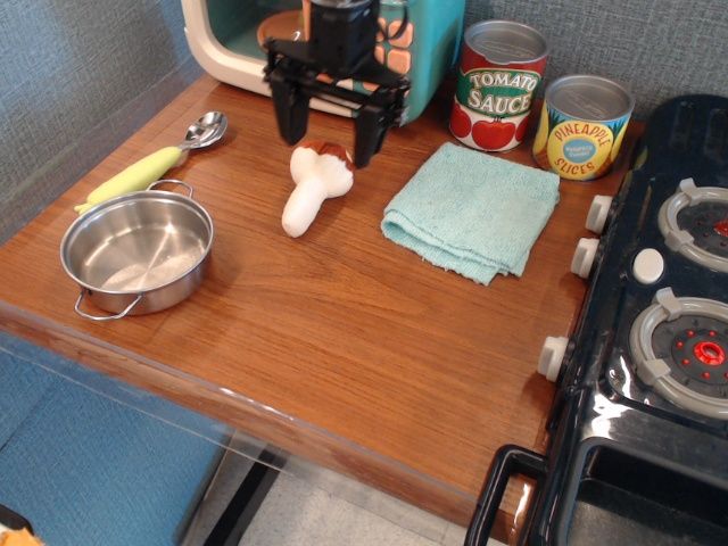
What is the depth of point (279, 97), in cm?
46.1
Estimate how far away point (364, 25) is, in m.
0.426
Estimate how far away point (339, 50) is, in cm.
42.1
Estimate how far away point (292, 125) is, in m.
0.481
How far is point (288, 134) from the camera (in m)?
0.482
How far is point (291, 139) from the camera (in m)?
0.487
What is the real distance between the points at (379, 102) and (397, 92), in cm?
1.6
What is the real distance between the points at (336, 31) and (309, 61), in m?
0.031
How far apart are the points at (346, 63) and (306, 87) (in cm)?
4.3
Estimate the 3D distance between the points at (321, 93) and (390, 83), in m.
0.052
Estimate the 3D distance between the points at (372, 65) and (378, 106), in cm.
2.8
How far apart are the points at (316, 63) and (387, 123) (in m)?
0.061
